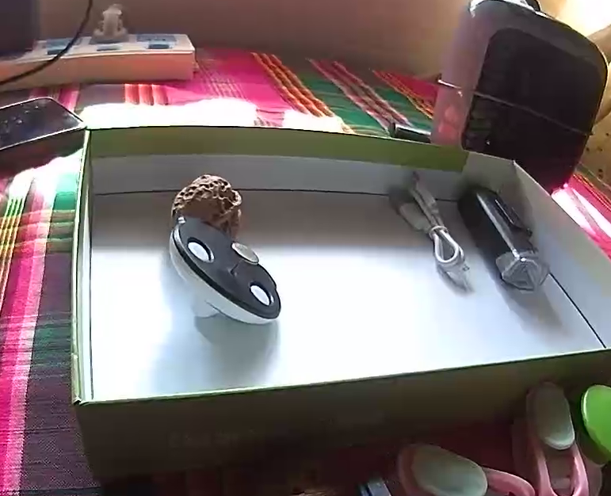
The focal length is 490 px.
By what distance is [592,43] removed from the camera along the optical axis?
11.00 inches

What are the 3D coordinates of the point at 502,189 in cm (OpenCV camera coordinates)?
(12.2, -4.1, 28.8)

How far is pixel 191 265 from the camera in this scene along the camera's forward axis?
5.67 inches

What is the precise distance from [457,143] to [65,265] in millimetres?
248

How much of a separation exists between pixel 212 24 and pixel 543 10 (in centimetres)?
40.1

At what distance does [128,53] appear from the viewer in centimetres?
34.9

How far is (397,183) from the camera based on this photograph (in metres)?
0.26

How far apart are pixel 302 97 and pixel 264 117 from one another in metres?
0.08

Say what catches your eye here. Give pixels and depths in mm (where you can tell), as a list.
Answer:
- open box [317,402]: 112 mm
- coiled cable [441,235]
- black fan heater [532,93]: 289 mm
- round black-topped gadget [227,279]: 152 mm
- walnut [206,202]: 179 mm

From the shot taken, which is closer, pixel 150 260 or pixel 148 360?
pixel 148 360

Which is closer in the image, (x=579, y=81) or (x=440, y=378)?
(x=440, y=378)

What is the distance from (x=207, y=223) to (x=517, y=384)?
121 millimetres

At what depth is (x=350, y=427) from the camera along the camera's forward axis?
12.5cm

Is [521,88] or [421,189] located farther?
[521,88]

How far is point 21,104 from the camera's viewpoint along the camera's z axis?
0.27 meters

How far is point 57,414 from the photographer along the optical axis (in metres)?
0.12

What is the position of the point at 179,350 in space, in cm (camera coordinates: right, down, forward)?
(-4.1, 3.2, 15.1)

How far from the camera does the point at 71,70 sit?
337 millimetres
